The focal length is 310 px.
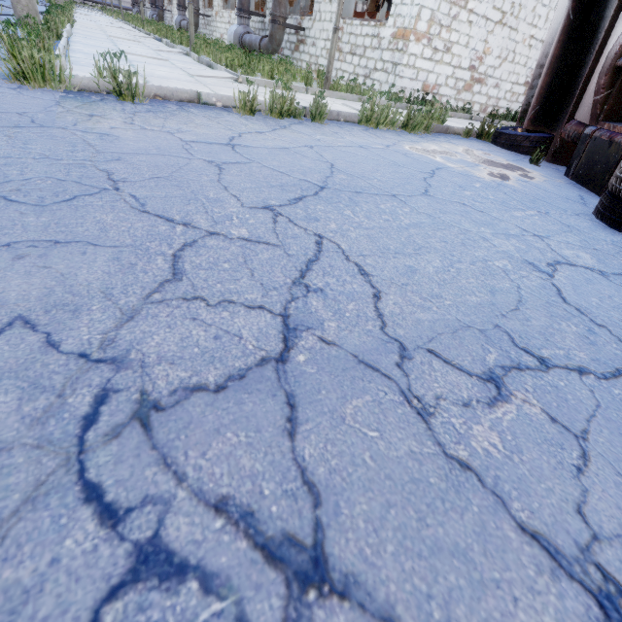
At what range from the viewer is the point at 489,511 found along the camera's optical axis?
756 millimetres

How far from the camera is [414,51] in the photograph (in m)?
8.55

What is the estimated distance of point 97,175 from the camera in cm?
183

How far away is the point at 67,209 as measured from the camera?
4.86 ft

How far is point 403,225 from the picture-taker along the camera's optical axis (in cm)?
208

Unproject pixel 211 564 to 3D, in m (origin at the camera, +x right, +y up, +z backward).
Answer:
(-0.19, -0.48, -0.59)

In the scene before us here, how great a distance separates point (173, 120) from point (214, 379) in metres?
3.29

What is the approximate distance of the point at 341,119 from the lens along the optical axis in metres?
5.07

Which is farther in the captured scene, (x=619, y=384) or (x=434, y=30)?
(x=434, y=30)

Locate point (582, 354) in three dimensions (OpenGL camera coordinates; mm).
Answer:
(1157, -184, -1324)

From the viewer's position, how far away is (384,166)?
3260mm

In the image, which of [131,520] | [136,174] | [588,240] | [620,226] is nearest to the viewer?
[131,520]

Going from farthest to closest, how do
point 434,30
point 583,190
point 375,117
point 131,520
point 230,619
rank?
1. point 434,30
2. point 375,117
3. point 583,190
4. point 131,520
5. point 230,619

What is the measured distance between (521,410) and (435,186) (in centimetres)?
258

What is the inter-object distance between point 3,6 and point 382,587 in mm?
20955

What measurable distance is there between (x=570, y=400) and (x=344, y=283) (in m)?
0.94

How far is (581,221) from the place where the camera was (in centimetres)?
299

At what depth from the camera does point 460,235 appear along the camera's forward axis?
2.13 metres

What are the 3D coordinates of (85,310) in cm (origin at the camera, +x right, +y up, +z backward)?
(-74, 0, -102)

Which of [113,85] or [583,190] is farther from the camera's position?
[583,190]

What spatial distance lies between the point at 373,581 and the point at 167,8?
44510 millimetres

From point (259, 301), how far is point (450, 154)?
15.3 ft

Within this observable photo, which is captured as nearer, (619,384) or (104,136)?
(619,384)
